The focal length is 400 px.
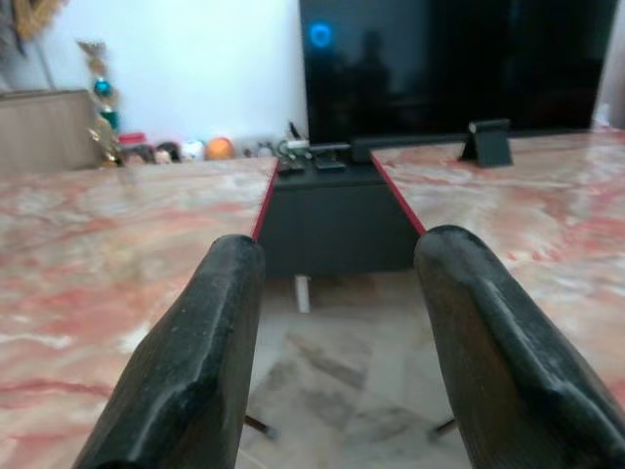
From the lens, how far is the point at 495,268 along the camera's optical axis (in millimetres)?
79

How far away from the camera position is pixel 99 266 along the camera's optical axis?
17.48 inches

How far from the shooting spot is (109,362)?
0.962 feet

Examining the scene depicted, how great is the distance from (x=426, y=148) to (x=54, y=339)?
79.3 centimetres

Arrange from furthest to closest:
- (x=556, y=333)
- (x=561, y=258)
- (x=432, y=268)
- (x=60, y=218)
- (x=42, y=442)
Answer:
(x=60, y=218) → (x=561, y=258) → (x=42, y=442) → (x=432, y=268) → (x=556, y=333)

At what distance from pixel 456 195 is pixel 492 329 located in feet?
1.805

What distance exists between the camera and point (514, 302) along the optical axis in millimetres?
68

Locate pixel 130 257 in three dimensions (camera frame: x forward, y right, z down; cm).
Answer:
(46.0, -21.9, 2.5)

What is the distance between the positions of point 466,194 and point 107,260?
0.487m

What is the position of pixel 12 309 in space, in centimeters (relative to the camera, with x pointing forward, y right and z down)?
(37.0, -28.9, 6.9)

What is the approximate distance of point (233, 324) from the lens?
6.6 centimetres

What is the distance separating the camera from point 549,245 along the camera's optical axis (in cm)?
41.4

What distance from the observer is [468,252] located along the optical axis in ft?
0.284

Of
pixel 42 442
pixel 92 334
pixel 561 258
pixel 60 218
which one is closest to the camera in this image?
pixel 42 442

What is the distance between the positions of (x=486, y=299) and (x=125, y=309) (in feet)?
1.170

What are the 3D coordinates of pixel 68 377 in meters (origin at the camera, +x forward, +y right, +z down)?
(0.281, -0.178, 0.101)

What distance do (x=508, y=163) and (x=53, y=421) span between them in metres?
0.732

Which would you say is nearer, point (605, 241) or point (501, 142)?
point (605, 241)

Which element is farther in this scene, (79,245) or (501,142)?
(501,142)

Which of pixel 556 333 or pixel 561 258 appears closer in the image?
pixel 556 333

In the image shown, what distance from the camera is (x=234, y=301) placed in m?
0.071

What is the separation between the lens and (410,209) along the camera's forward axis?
1.805 feet

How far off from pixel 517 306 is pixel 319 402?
119.0 cm
